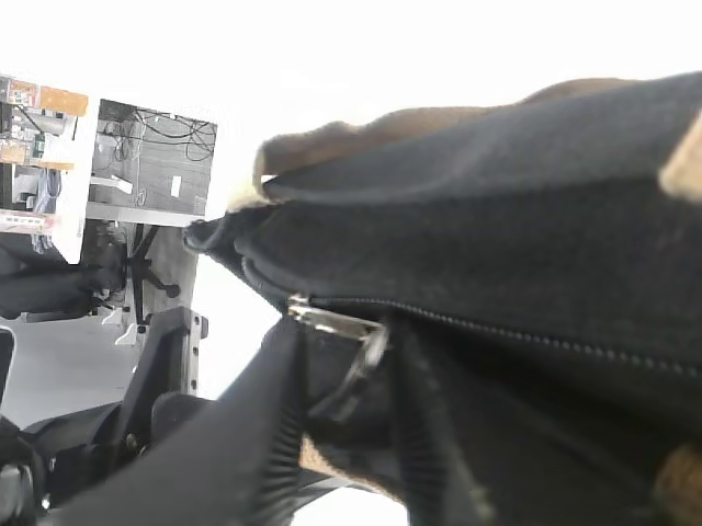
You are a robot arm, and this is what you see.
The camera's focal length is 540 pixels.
How far away from the viewer does the zipper at [335, 324] sit (millimeters)?
=> Around 111 mm
Between the spot at [291, 483] and the zipper at [335, 324], how far is it (millimeters)?
=> Around 31 mm
The spot at [643, 286] and the spot at [487, 15]: which is further from the camera?
=> The spot at [487, 15]
Distance of the spot at [448, 387] from camera < 50 mm? (yes/no)
=> No
Does the spot at [436, 415] appear closer to the camera than the spot at [398, 237] in this picture? (yes/no)
=> Yes
So how far away from us is the spot at [524, 324] in this picture (millimeters)?
=> Around 81 mm
